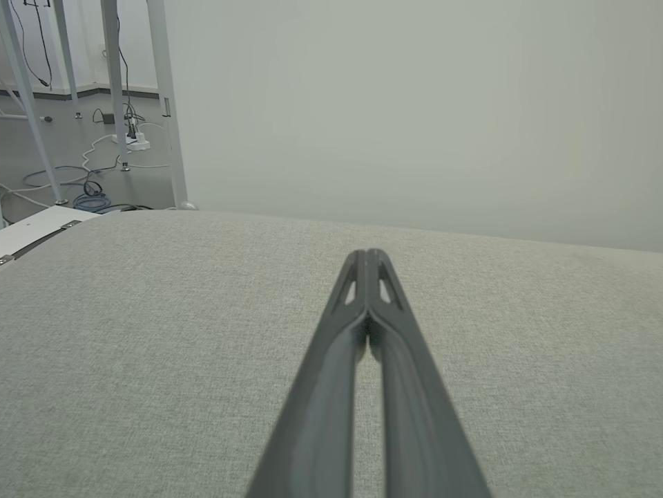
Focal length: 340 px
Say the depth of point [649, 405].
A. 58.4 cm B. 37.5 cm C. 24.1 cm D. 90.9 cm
C. 24.1 cm
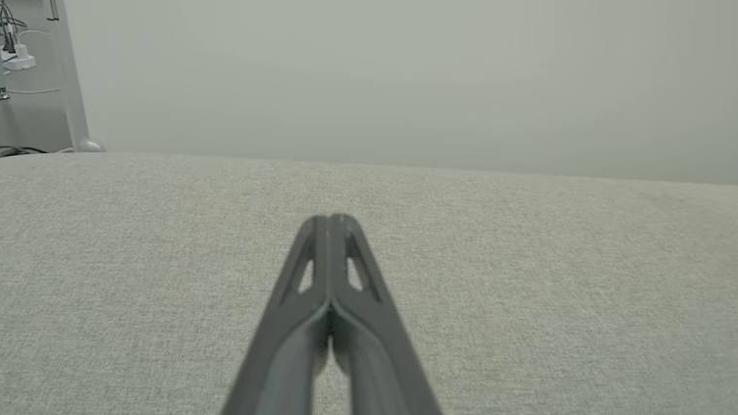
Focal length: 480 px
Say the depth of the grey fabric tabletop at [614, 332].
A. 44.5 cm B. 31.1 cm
B. 31.1 cm
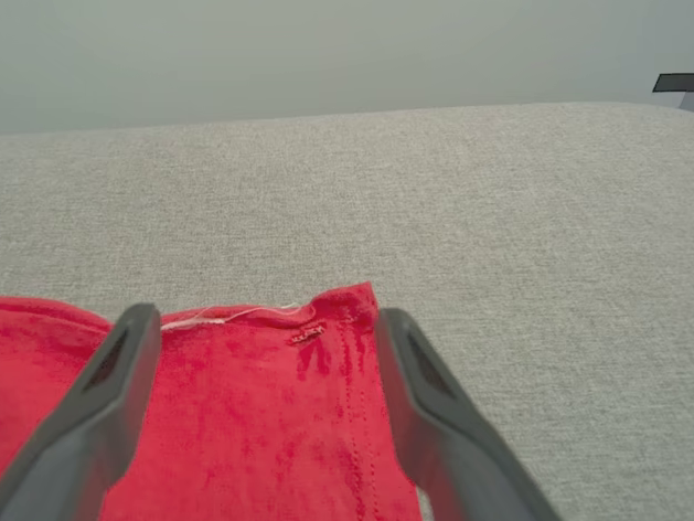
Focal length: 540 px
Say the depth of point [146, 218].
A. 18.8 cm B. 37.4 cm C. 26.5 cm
C. 26.5 cm
